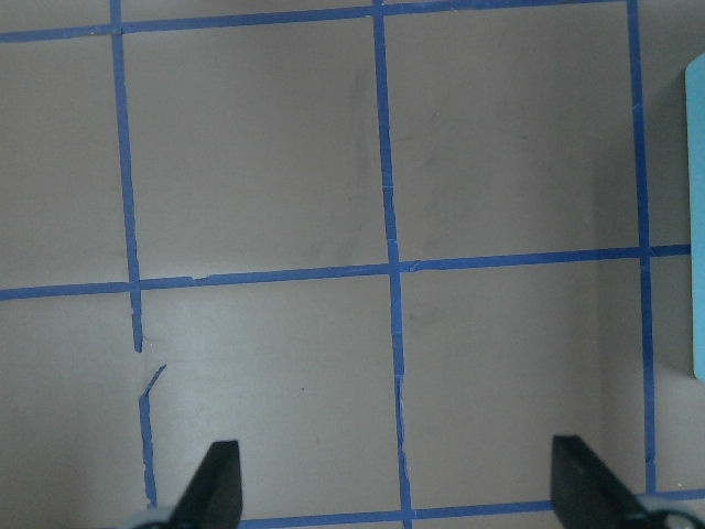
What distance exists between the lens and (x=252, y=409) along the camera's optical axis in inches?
19.38

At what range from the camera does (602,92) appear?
0.477 meters

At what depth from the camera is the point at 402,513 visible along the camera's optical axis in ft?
1.626

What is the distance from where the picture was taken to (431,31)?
1.557 feet

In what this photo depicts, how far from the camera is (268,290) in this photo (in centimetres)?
48.7

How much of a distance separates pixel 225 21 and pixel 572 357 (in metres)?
0.454

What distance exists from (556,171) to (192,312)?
36.9cm

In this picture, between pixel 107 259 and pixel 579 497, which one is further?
pixel 107 259

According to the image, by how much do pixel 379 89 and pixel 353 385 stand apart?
280mm

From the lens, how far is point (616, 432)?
0.492m

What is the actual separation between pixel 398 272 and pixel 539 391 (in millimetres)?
177

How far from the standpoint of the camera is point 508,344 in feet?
1.603

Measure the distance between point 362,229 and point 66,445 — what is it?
355 mm

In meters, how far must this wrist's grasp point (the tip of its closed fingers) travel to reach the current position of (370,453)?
0.356

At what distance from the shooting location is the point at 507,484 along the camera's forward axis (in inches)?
19.48

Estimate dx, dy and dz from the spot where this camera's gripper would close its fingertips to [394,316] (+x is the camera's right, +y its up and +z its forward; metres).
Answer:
(0.026, 0.008, 0.327)

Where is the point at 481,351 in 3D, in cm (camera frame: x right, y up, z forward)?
(12.1, -8.2, 48.9)

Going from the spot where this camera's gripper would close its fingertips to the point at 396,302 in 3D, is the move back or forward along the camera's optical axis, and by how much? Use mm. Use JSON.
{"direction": "forward", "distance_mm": 327}

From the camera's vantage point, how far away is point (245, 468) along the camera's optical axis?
49.5cm

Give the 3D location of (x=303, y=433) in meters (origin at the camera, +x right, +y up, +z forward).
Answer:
(-0.049, -0.163, 0.493)

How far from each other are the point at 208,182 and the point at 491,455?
1.232 feet

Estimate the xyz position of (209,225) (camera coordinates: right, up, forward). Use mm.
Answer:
(-137, 37, 484)

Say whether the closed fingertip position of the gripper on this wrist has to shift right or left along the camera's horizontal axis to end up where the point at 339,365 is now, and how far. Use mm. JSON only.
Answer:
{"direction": "left", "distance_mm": 26}
